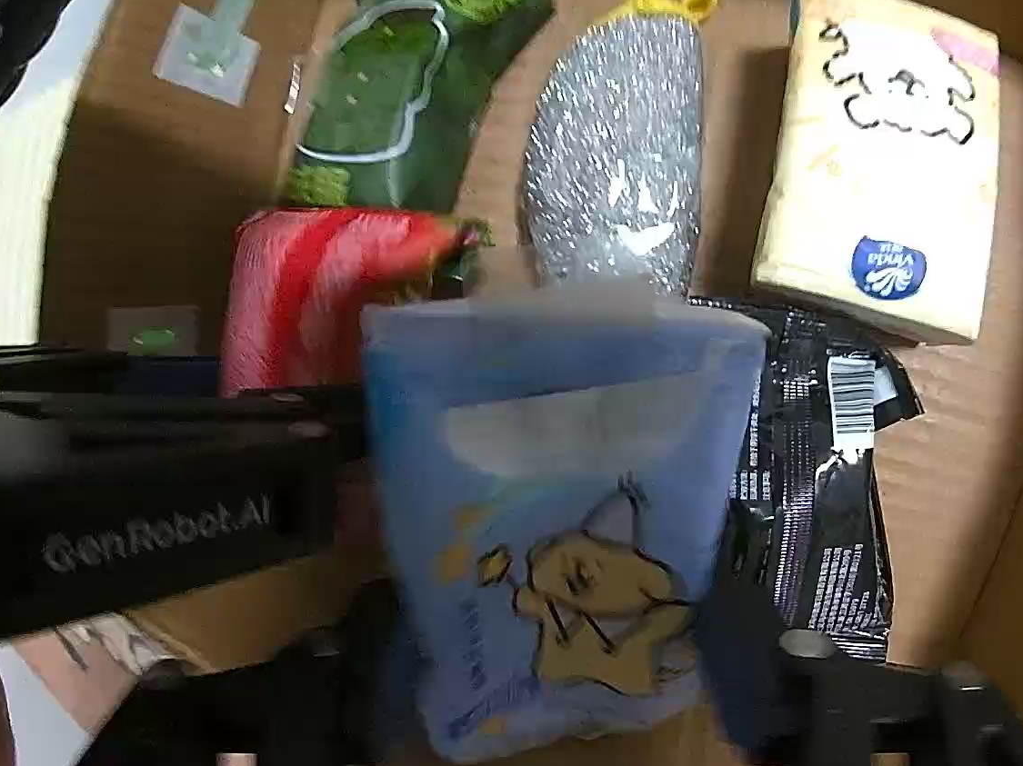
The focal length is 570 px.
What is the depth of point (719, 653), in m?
0.079
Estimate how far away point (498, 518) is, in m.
0.081
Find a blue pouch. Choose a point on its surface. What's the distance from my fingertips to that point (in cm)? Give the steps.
Where the fingertips would meet: at (562, 538), depth ≈ 12.9 cm
Blue pouch: at (556, 444), depth ≈ 7.8 cm
Ahead = object depth - fingertip depth = 7.8 - 12.9 = -5.1 cm
Right of the fingertips ≈ -0.1 cm
Down from the fingertips ≈ -2.8 cm
Distance = √(ahead² + right² + down²) = √((-5.1)² + (-0.1)² + (-2.8)²) = 5.8 cm
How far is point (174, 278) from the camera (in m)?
0.170
